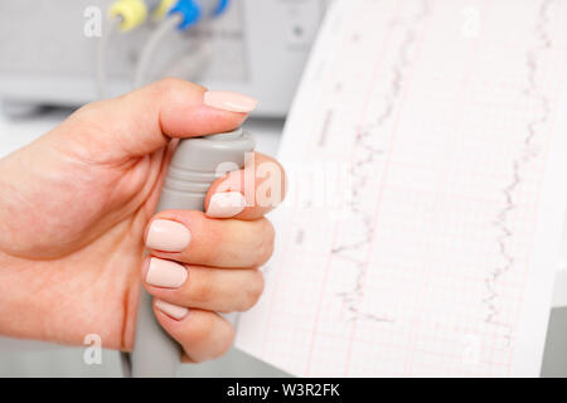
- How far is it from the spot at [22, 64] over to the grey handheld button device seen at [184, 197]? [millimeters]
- 181 millimeters.
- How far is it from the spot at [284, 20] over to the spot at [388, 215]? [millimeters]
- 114 millimeters.
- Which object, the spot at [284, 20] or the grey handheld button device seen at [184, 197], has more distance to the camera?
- The spot at [284, 20].
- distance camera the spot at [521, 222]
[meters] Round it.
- 0.33 meters.
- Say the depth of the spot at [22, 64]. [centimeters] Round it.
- 43 centimeters.
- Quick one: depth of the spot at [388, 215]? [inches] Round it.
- 13 inches.
